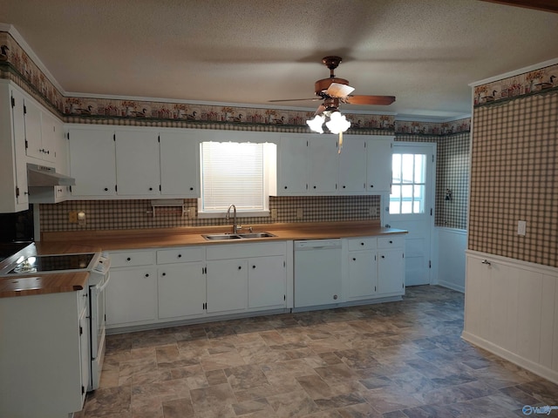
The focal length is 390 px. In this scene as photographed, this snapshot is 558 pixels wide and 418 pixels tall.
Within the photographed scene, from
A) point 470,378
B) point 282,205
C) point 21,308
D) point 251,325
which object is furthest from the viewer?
point 282,205

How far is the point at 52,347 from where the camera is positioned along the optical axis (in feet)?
7.88

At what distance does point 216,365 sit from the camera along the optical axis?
10.8 feet

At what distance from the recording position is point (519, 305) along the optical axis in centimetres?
329

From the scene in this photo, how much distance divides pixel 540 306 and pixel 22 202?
3.92m

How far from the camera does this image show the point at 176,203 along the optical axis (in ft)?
15.0

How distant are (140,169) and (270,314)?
2.18 metres

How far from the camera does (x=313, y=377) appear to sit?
3.08 metres

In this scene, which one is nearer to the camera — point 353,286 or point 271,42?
point 271,42

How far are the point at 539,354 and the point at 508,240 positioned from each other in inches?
36.7

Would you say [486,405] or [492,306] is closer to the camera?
[486,405]

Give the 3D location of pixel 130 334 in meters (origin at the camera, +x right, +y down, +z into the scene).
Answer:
(-1.49, 1.27, 3.93)

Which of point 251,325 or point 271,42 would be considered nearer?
point 271,42

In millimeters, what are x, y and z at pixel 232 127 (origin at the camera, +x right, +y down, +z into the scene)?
(-563, -984, 4723)

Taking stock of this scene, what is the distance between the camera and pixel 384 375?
10.2 feet

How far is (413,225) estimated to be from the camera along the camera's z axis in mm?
5785

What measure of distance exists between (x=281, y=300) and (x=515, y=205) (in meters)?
2.54

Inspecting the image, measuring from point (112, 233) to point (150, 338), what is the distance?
4.16 ft

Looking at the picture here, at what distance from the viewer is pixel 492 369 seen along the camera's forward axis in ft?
10.5

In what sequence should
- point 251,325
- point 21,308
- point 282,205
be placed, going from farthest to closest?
point 282,205
point 251,325
point 21,308

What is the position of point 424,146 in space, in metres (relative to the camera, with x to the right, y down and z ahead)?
(2.12, -0.91, 5.73)

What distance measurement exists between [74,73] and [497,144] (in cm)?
376

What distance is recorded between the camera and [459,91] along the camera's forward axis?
4.05m
